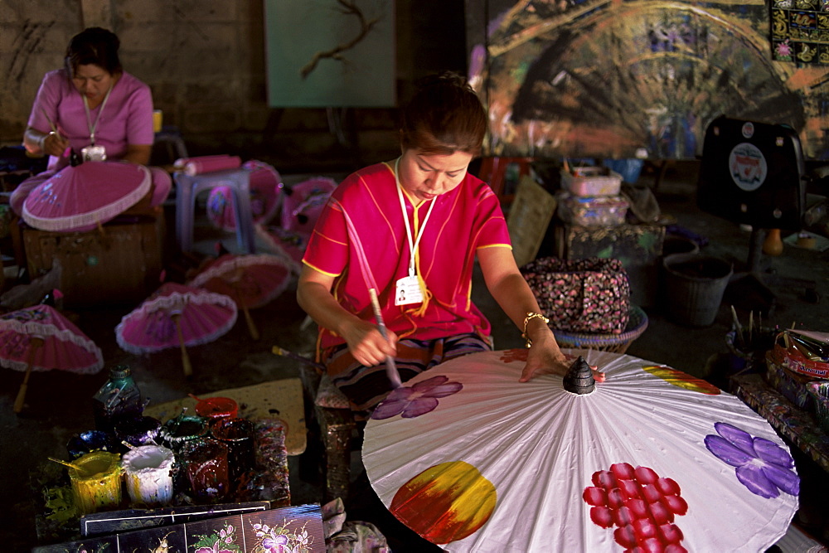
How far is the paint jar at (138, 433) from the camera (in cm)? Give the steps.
Opposite edges: (114, 431), (161, 424)
Actual size ≈ 10.9 cm
Size in pixels = sqrt((161 - 114)^2 + (431 - 424)^2) = 48 px
Focal length ≈ 720 px
Depth = focal length * actual size / size in pixels = 720 * 10.9 / 48 = 163.5 cm
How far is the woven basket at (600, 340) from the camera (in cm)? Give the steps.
Opposite edges: (558, 344), (648, 318)
Actual size ≈ 35.2 cm
Size in pixels = sqrt((648 - 558)^2 + (344 - 318)^2) = 94 px
Depth = focal length * actual size / size in pixels = 720 * 35.2 / 94 = 269.6 cm
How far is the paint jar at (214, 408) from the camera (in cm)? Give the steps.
Opposite edges: (195, 408), (238, 406)
Actual size ≈ 11.0 cm
Size in pixels = sqrt((238 - 195)^2 + (408 - 406)^2) = 43 px
Depth = focal length * actual size / size in pixels = 720 * 11.0 / 43 = 184.2 cm
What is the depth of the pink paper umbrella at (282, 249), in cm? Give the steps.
Opposite edges: (254, 227), (306, 246)
Actual size ≈ 34.1 cm
Size in pixels = sqrt((306 - 254)^2 + (246 - 227)^2) = 55 px
Depth = focal length * actual size / size in pixels = 720 * 34.1 / 55 = 446.4 cm
